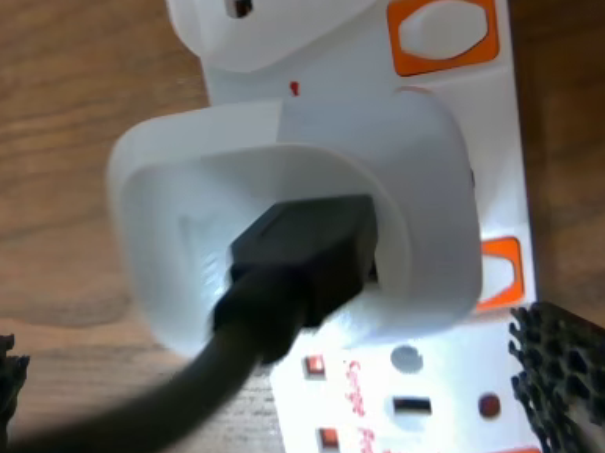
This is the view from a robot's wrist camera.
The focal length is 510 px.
In the end effector's frame, what displacement reaches the white adapter at 188,242 (centimeters)? Reply in plain English.
1.0 cm left, 2.1 cm up and 0.8 cm forward, relative to the hand.
How far is the black plug at 307,250 displaced sideways from the gripper fingers (centimeters)? Reply in plain English.
About 0.7 cm right, I think.
Which way in the onboard image, up or down, gets the tool pointing at the black plug at 307,250? Reply in plain English.
Up in the wrist-cam view.
